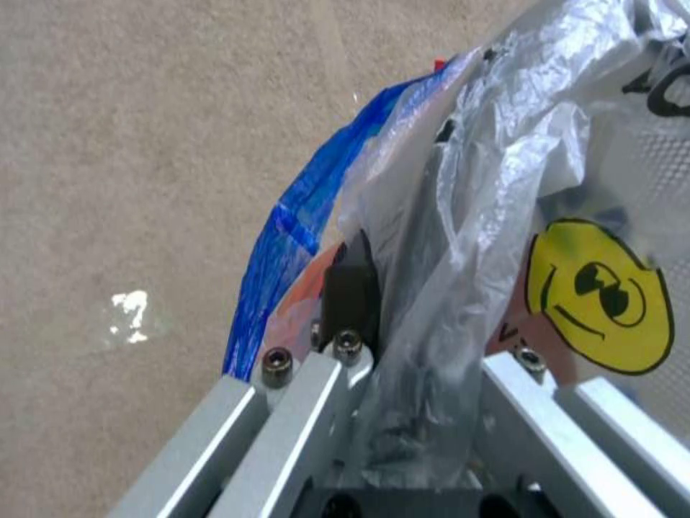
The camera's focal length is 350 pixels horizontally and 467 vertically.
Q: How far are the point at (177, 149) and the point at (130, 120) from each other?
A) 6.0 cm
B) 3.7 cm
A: A
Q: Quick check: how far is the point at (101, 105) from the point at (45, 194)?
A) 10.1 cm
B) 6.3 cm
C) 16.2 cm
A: A
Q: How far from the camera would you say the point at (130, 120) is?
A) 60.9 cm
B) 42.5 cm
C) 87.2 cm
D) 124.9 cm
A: B
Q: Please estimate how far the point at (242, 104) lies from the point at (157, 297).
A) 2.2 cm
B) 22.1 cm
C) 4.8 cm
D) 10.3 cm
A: B
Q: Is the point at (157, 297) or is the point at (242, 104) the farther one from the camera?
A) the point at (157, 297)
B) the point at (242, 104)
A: B
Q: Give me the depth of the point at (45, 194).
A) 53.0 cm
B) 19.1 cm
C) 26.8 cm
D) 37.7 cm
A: D
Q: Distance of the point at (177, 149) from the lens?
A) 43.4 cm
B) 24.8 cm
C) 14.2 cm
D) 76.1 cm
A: A
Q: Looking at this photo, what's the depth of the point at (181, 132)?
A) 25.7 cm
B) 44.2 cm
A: B
